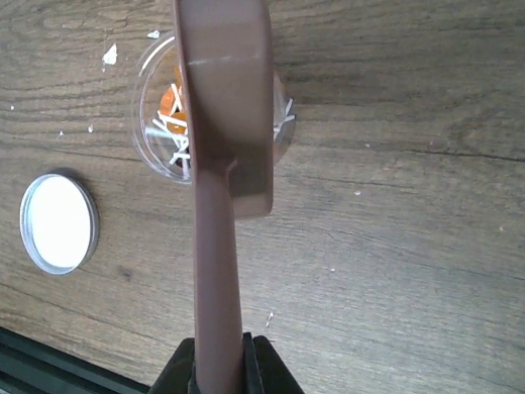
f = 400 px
For the TCP to aim directly at the brown slotted scoop, the required in-plane correction is 1 millimetre left and 74 millimetres up.
The brown slotted scoop lies ahead of the gripper tips, along the gripper axis, by 35 millimetres.
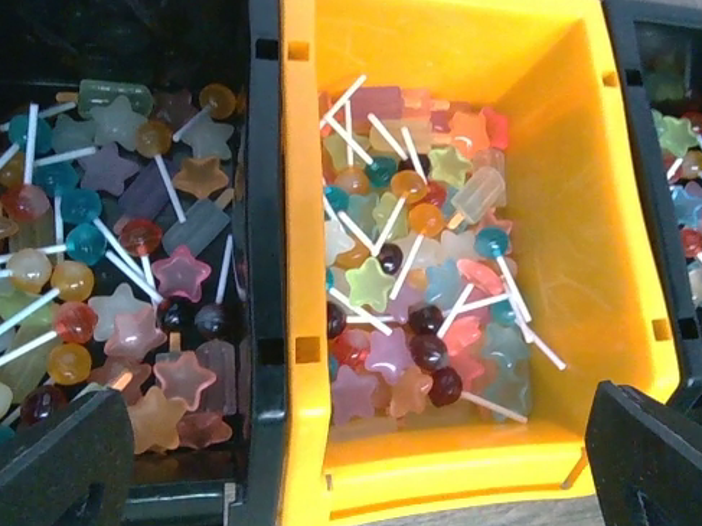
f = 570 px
For the TCP to aim directly at the orange bin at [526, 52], the required in-plane correction is 67 millimetres right and 36 millimetres up.
The orange bin lies ahead of the gripper tips, along the gripper axis, by 160 millimetres.
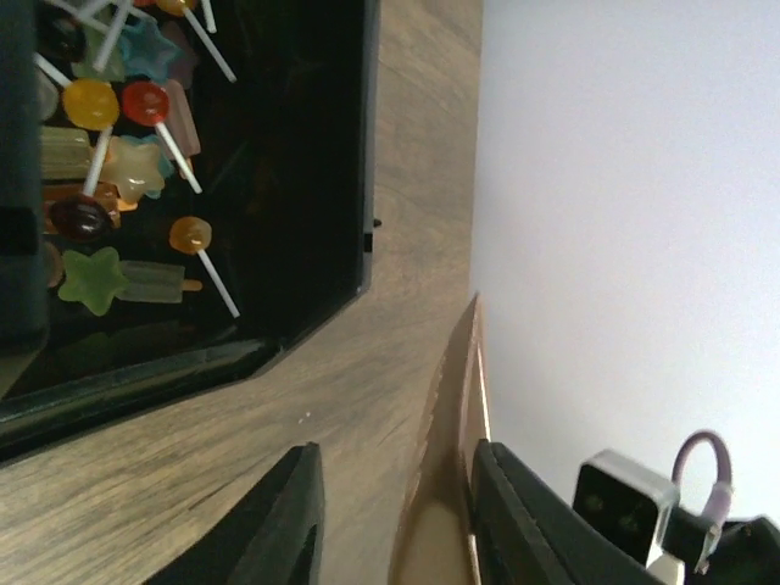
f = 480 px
For the TCP to aim directly at the black tray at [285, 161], the required in-plane correction is 42 millimetres left and 42 millimetres up.
The black tray lies ahead of the gripper tips, along the gripper axis, by 112 millimetres.
